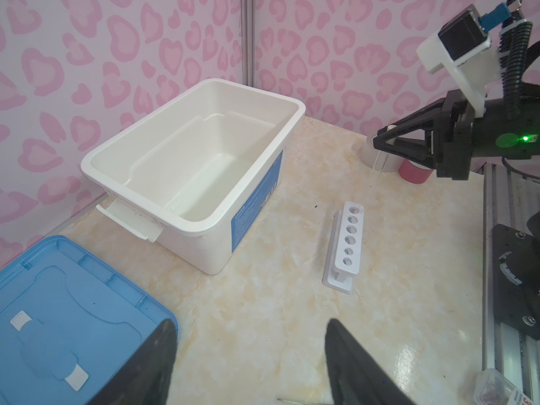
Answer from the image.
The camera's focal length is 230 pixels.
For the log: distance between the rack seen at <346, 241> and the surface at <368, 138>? ~0.306 meters
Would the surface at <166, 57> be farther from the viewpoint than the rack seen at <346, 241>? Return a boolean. True
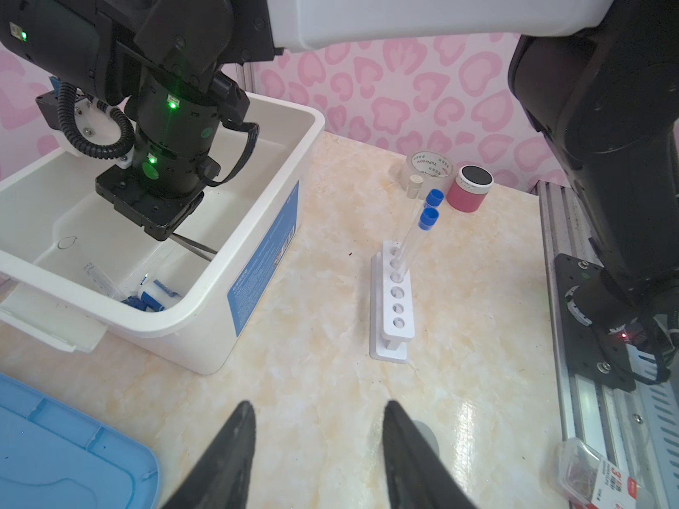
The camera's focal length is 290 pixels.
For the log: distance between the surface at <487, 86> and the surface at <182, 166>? ~0.600 meters
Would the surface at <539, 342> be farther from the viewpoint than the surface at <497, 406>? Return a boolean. True
